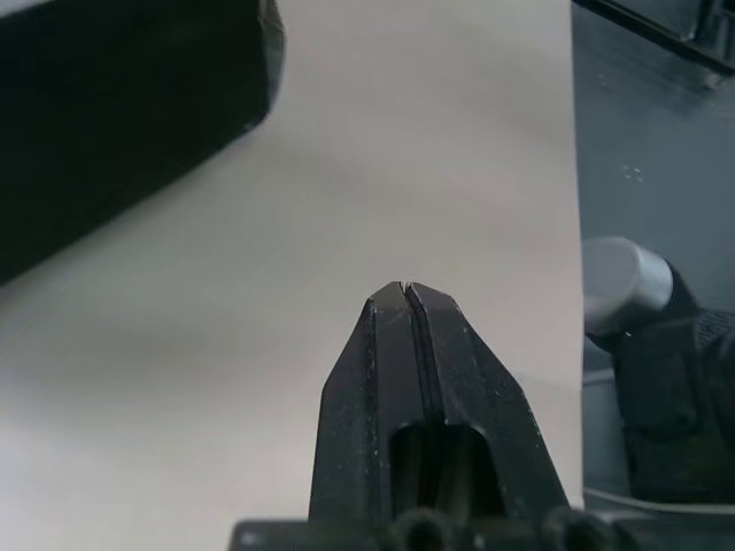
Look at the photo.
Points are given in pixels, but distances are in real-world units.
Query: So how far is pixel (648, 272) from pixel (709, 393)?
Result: Approx. 113 millimeters.
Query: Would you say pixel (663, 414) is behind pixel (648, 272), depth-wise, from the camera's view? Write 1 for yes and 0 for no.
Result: 0
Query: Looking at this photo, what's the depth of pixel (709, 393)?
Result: Approx. 290 millimeters.
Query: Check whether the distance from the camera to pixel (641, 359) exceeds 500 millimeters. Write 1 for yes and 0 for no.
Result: 0
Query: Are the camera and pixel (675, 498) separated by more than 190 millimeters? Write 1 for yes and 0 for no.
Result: 1
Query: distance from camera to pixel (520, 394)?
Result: Approx. 64 millimeters.
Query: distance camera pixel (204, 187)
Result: Approx. 195 millimeters.
